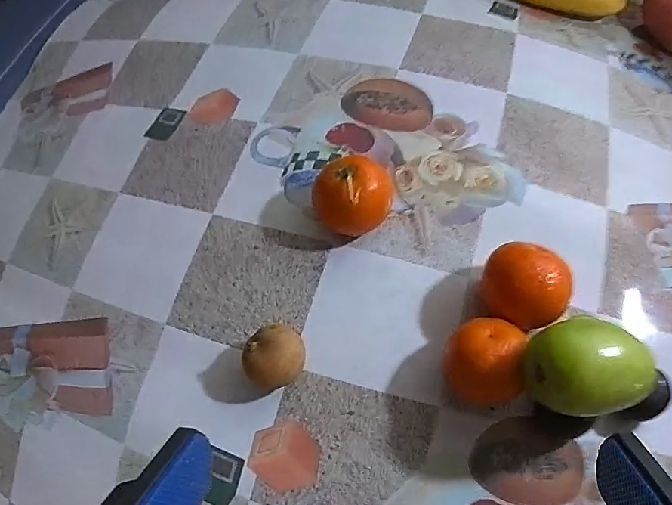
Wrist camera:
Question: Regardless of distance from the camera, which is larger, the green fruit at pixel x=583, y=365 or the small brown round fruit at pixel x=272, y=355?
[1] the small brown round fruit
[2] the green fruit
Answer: 2

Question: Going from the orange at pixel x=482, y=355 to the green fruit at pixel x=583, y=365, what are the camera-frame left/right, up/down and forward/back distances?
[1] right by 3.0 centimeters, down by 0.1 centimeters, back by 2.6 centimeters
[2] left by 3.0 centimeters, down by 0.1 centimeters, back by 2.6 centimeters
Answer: 1

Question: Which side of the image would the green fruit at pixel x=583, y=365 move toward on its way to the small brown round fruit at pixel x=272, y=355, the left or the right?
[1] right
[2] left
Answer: 2

